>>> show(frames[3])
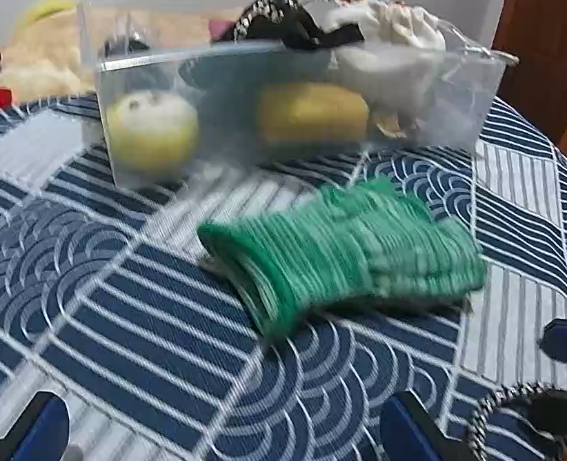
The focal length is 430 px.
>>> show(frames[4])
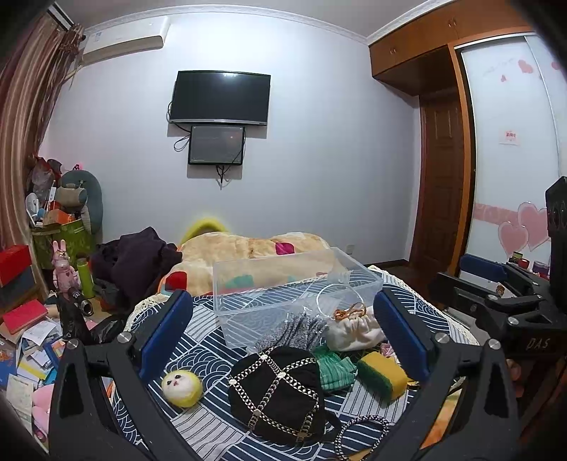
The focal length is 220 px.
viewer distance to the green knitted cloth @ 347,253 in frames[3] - 16.3 cm.
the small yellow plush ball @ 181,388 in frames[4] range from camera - 17.4 cm.
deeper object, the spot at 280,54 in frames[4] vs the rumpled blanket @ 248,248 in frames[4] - The spot at 280,54 in frames[4].
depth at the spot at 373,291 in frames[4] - 31.5 cm.
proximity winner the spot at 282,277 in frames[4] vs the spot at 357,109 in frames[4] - The spot at 282,277 in frames[4].
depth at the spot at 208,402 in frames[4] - 18.5 cm.
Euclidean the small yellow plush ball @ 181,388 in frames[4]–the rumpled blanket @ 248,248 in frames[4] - 71.5 cm.
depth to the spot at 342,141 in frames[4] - 178.6 cm.
